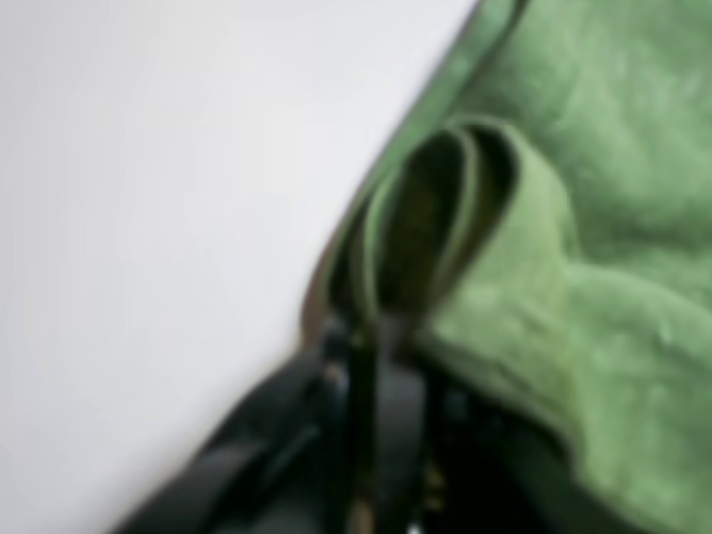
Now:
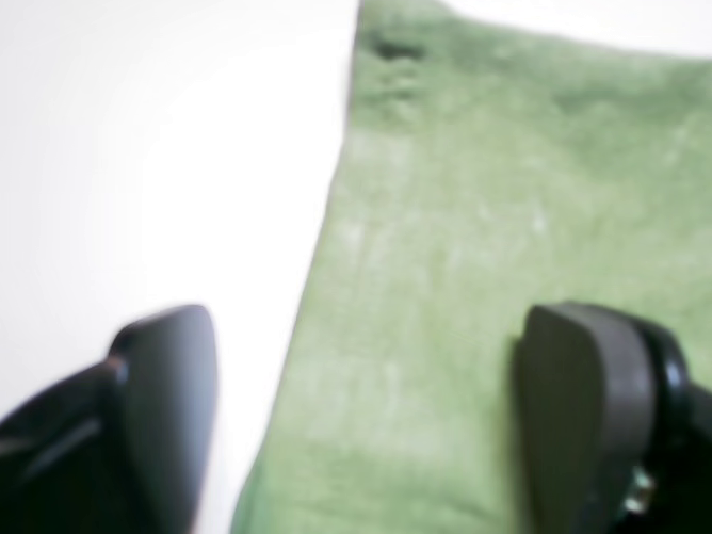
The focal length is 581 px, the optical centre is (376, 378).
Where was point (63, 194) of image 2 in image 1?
out of view
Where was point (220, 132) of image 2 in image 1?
out of view
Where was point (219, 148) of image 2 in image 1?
out of view
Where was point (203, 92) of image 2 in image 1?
out of view
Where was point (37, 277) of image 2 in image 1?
out of view
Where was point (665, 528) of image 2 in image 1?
on the gripper
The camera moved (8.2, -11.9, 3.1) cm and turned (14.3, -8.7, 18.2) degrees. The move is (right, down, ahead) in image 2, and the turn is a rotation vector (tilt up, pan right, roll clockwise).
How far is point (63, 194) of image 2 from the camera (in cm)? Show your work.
Same point in image 1: out of view, so can't triangulate
Depth: about 13.6 cm
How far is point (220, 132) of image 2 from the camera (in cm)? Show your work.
Same point in image 1: out of view, so can't triangulate
Depth: about 13.6 cm
